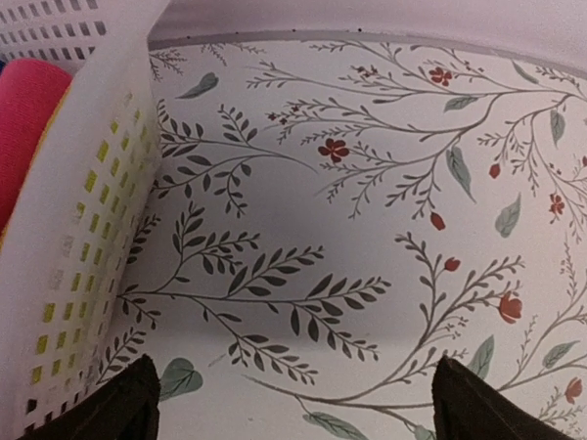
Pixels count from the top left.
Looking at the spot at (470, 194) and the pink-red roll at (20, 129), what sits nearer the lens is the pink-red roll at (20, 129).
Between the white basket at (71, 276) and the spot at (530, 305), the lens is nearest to the white basket at (71, 276).
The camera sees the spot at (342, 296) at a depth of 152 mm.
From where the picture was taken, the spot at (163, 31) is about 208 mm away.
